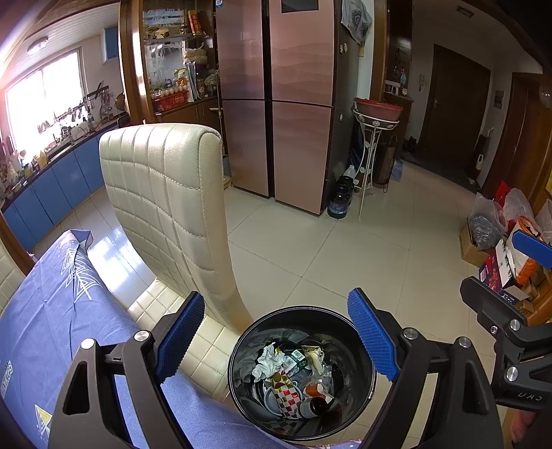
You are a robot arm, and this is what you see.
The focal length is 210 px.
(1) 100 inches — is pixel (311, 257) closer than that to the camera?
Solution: yes
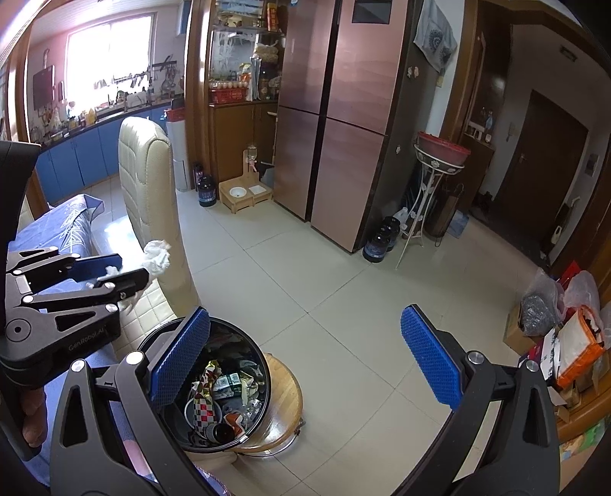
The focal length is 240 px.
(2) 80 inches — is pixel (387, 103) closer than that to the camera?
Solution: yes
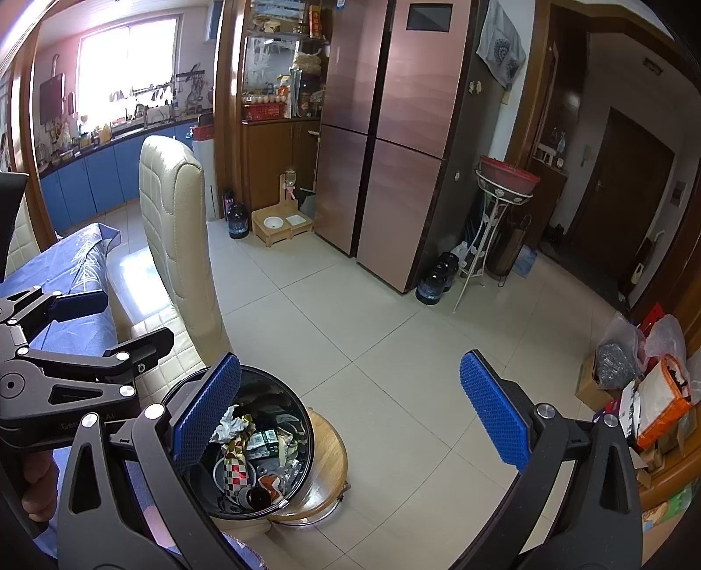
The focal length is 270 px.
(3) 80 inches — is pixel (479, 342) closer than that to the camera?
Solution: yes
